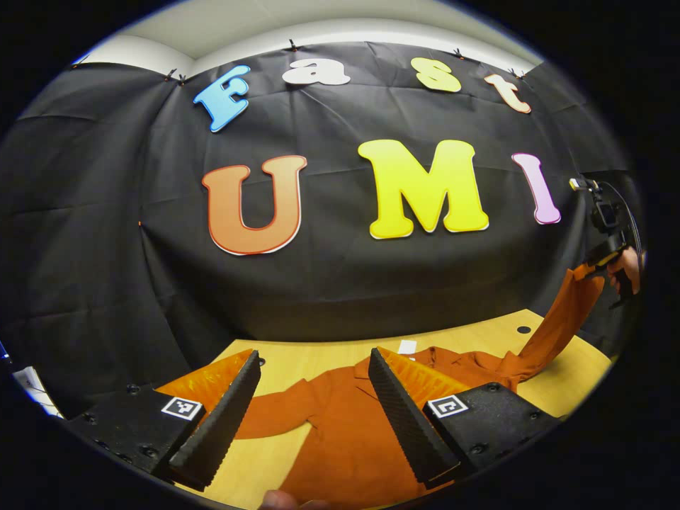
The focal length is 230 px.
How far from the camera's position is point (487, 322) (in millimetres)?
624

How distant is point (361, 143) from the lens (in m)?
0.56

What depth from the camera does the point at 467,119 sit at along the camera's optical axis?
0.52m

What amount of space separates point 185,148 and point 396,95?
71.7 centimetres

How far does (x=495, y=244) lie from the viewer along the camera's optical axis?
1.795ft

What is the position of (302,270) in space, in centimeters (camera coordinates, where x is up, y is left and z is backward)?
(-4.8, 9.9, -59.5)

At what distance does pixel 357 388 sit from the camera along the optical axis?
415 millimetres

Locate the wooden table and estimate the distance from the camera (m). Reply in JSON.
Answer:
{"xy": [298, 353], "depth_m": 0.603}

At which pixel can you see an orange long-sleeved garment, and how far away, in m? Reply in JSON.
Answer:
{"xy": [341, 432], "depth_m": 0.280}

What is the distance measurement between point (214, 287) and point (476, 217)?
80.5 centimetres

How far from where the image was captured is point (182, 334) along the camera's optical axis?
24.08 inches

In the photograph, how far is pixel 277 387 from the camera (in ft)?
1.42

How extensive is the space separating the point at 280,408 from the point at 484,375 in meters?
0.45

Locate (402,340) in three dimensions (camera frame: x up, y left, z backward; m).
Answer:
(-0.293, -0.197, -0.631)

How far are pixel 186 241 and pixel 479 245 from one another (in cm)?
84.8

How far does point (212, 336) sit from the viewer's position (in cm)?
65.8
